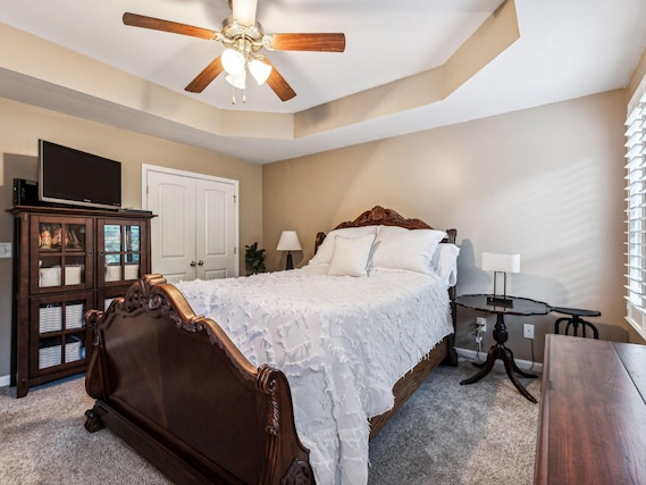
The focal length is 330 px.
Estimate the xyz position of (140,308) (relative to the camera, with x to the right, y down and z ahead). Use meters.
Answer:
(-0.89, 0.32, 1.59)

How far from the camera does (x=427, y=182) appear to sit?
3507 mm

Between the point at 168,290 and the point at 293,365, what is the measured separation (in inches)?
25.4

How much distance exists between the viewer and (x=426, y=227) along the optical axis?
3.38 metres

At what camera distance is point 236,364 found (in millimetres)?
1171

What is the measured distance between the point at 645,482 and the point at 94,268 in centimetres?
345

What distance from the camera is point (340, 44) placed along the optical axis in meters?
1.92

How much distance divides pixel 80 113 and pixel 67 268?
1.44 meters

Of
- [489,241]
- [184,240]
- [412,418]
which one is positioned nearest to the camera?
[412,418]

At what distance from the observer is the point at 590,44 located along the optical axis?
2.00m

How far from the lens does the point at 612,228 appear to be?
8.59ft

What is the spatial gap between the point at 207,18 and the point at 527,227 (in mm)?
3076

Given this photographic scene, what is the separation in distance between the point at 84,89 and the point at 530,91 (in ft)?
11.7

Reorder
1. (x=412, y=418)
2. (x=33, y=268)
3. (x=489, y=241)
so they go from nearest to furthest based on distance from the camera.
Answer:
(x=412, y=418) < (x=33, y=268) < (x=489, y=241)

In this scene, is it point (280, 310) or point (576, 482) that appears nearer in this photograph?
point (576, 482)

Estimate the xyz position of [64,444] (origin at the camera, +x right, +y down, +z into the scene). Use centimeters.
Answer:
(-149, 117, 188)

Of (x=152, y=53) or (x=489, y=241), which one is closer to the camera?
(x=152, y=53)

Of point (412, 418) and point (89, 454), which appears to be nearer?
point (89, 454)

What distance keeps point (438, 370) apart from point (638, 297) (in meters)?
1.52

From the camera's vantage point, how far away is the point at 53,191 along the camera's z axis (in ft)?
8.70

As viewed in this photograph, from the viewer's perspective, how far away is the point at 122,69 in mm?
2789

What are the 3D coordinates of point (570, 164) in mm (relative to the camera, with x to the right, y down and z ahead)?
(2118, -668, 2767)

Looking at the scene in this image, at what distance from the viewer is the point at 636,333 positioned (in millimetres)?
2375
